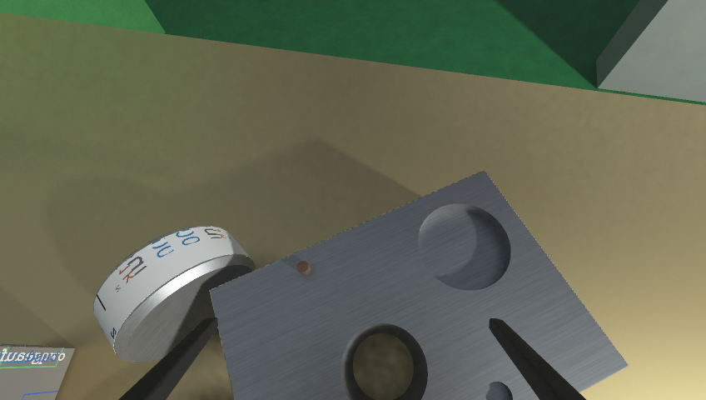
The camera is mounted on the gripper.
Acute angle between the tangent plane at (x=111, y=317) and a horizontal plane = 34°
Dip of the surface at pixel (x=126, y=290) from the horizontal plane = 10°
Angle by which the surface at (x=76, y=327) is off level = 0°
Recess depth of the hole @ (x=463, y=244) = 0.008 m
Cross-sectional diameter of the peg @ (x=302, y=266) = 0.006 m
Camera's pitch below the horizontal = 64°
